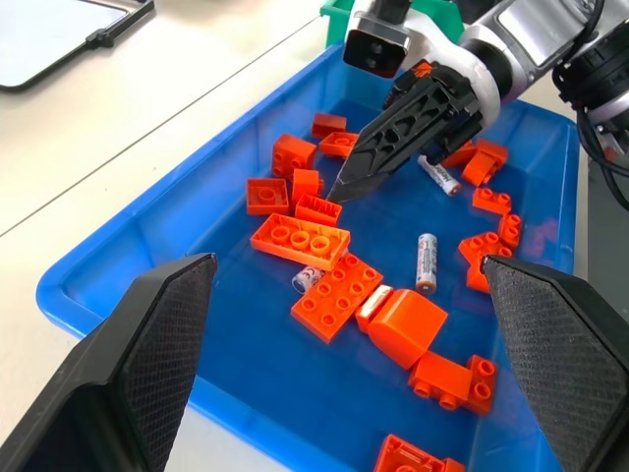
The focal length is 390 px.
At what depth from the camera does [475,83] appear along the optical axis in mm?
223

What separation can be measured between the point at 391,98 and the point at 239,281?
15.6 centimetres

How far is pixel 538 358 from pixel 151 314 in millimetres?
75

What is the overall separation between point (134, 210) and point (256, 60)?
1.028 ft

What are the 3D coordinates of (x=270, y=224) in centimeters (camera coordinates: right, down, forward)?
(-2.9, -1.0, 26.7)

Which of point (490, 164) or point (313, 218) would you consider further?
point (490, 164)

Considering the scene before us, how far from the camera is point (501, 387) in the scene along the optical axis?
0.208m

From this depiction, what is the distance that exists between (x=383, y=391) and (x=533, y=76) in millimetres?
211

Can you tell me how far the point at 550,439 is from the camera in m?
0.075

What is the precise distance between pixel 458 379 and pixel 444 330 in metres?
0.040

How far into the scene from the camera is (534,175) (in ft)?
1.135

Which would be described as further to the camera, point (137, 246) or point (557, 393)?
point (137, 246)

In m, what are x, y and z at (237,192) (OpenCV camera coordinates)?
(-0.055, -0.035, 0.283)

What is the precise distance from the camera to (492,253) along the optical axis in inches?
11.00

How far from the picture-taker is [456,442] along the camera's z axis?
0.202 metres

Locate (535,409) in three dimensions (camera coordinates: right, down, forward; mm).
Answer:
(47, 36, 80)

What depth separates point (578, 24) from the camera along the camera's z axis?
0.232 meters

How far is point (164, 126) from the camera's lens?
0.346 meters

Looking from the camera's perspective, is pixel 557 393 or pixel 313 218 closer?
pixel 557 393

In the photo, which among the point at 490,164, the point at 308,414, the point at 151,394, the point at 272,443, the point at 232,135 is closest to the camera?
the point at 151,394

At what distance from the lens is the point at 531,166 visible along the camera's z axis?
1.163 ft

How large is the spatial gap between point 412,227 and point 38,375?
9.88 inches

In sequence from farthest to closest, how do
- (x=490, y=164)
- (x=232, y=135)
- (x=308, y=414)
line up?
(x=490, y=164)
(x=232, y=135)
(x=308, y=414)
